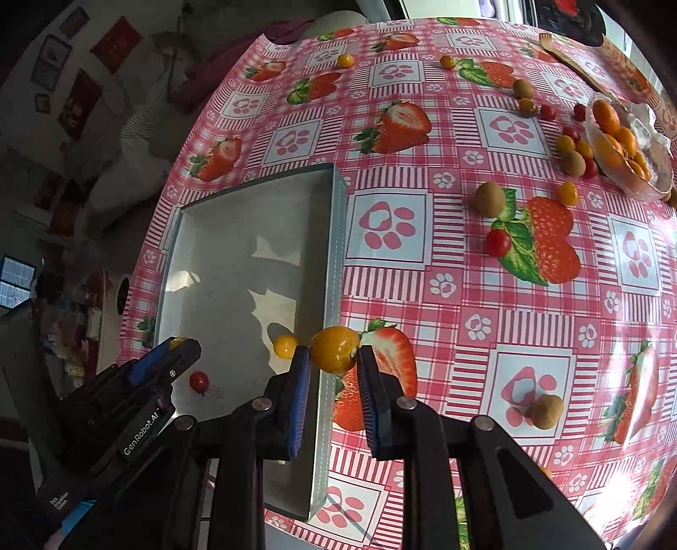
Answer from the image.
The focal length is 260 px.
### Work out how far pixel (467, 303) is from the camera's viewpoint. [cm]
16.8 centimeters.

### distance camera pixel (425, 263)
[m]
0.187 meters.

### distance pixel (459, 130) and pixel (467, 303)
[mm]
172 millimeters.

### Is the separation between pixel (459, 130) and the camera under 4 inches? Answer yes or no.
No.

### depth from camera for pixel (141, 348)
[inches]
10.5 inches.

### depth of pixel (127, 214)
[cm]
155.3 centimeters.

